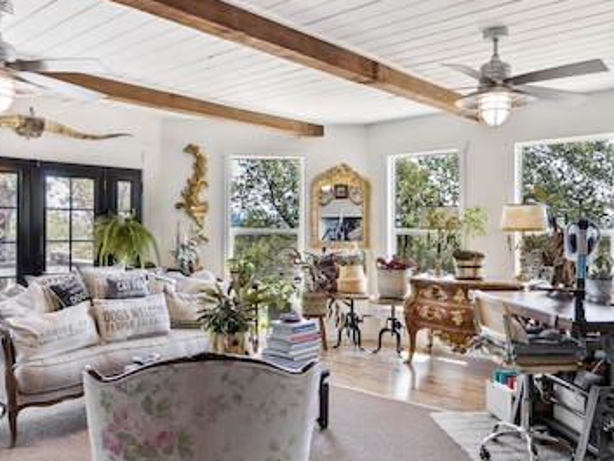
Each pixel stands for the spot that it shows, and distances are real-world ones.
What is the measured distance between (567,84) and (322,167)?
2.69 m

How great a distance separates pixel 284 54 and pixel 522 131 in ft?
9.63

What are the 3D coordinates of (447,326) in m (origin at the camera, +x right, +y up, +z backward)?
(1.21, -0.83, -4.89)

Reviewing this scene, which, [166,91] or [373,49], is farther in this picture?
[166,91]

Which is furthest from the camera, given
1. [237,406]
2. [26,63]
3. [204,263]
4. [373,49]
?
[204,263]

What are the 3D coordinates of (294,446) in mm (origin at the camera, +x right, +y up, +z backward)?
(-38, -677, -1776)

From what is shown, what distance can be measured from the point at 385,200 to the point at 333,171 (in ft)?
2.21

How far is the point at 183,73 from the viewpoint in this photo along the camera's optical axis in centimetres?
449

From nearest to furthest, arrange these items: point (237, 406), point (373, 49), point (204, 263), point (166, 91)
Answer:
point (237, 406) < point (373, 49) < point (166, 91) < point (204, 263)

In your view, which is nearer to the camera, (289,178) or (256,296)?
(256,296)

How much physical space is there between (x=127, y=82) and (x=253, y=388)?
3.76 metres

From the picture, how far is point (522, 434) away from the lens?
3.09 metres

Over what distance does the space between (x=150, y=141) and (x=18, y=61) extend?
298 cm

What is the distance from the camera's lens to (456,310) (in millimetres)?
4852

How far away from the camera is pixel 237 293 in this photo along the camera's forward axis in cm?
323

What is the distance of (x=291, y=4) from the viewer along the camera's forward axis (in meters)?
3.04

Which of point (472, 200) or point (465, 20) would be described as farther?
point (472, 200)

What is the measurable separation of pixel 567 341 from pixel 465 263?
2095 millimetres

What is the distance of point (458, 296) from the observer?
488 centimetres

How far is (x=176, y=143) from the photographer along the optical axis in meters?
6.27

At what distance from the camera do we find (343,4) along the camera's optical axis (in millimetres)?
3048

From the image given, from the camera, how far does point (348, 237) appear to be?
21.3 feet

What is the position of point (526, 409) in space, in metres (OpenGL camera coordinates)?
(1.22, -1.00, -3.15)
